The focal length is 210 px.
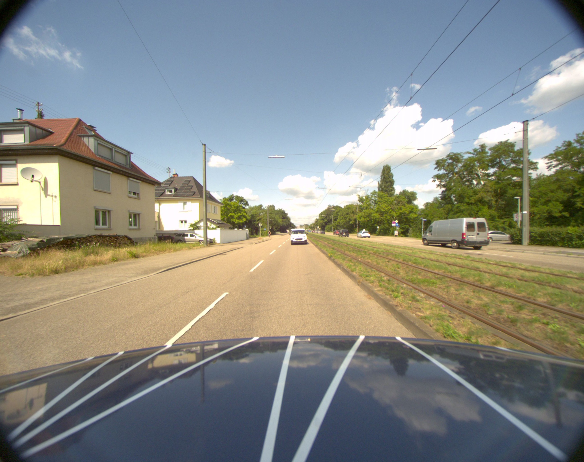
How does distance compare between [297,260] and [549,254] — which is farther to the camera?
[549,254]

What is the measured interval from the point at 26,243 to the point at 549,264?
25201mm

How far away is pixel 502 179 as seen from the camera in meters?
34.5

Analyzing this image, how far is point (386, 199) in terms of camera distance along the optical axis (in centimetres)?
4621

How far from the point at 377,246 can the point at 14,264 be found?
790 inches

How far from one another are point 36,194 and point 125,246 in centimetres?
590

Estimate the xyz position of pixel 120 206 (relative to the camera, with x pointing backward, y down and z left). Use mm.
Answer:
(-18005, -2345, 15192)

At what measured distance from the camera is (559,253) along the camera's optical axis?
41.8ft

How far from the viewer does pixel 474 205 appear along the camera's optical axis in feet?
116

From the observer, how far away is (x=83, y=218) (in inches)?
586

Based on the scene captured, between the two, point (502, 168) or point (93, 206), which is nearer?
point (93, 206)

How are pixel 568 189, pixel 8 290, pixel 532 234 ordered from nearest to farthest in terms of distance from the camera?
pixel 8 290 < pixel 532 234 < pixel 568 189

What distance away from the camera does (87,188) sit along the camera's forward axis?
15.2m

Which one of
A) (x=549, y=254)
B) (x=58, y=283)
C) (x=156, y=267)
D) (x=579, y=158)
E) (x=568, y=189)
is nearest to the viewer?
(x=58, y=283)

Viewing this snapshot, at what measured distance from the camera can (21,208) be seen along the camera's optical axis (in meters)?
13.5

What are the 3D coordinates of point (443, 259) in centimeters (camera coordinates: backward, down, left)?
(-939, 119, -690)

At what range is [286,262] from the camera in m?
10.9

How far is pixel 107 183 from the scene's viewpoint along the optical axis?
16.7 m

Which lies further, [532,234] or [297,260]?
[532,234]

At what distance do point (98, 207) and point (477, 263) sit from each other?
2416cm

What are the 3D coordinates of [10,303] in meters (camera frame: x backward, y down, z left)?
(-5.31, 1.80, 7.32)

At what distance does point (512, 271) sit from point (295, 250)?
12035 millimetres

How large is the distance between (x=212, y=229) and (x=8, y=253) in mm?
18103
